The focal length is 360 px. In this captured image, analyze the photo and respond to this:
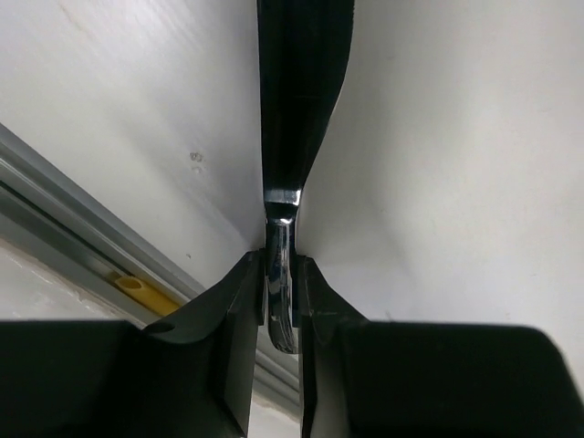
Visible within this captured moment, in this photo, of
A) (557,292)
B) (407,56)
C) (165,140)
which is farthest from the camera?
(557,292)

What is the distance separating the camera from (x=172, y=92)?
0.336ft

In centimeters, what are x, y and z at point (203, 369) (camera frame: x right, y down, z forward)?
(-1.3, 2.2, 5.4)

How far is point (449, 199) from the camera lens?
0.127 meters

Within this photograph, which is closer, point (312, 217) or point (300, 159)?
point (300, 159)

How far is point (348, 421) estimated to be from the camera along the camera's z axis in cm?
2.9

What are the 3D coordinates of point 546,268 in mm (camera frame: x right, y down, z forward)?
(110, 20, 153)

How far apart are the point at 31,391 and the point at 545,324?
221 millimetres

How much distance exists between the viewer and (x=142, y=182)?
126mm

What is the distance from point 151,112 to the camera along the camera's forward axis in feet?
0.351

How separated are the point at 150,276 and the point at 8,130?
0.086 meters

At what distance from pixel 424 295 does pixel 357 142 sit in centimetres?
9.2

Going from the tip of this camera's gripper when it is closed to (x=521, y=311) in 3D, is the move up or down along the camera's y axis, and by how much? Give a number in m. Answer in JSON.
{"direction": "down", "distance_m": 0.028}

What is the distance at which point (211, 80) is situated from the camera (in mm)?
100

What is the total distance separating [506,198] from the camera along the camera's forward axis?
126 mm

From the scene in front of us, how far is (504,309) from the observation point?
0.176 m

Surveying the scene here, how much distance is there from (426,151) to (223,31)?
0.070 m

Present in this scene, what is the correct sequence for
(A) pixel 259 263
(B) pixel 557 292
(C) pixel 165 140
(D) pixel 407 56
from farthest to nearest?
(B) pixel 557 292 > (A) pixel 259 263 > (C) pixel 165 140 > (D) pixel 407 56

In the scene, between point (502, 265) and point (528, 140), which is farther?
point (502, 265)

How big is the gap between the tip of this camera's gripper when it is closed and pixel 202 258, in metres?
0.033

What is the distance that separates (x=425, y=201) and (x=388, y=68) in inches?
2.03

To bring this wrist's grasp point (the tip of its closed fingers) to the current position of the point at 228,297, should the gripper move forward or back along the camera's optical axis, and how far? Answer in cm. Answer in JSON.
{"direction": "back", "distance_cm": 5.3}

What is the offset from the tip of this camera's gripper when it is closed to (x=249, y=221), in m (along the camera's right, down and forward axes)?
(-0.010, -0.017, -0.012)

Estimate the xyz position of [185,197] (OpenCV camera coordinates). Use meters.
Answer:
(-0.039, -0.009, 0.130)

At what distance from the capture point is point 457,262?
5.96 inches

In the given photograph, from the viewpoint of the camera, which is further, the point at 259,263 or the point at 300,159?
the point at 259,263
